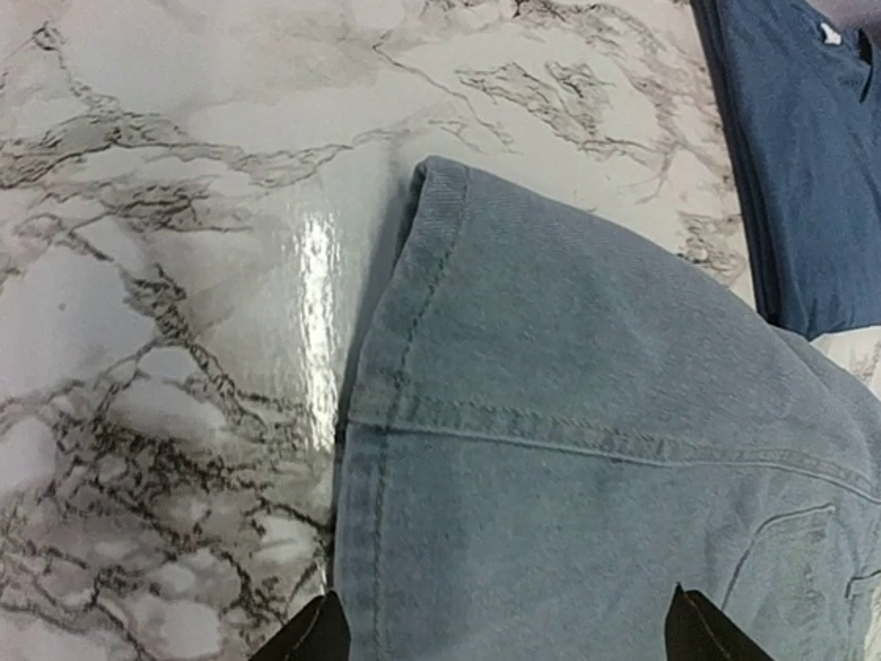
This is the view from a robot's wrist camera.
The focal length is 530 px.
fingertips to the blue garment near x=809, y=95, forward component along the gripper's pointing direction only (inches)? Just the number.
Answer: 9
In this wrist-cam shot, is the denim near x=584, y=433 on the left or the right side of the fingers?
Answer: right
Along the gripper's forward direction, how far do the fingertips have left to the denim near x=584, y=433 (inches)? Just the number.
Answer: 4
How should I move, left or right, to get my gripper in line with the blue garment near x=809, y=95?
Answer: right
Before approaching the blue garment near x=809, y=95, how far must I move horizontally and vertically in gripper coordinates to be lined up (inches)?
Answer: right 7 / up 5
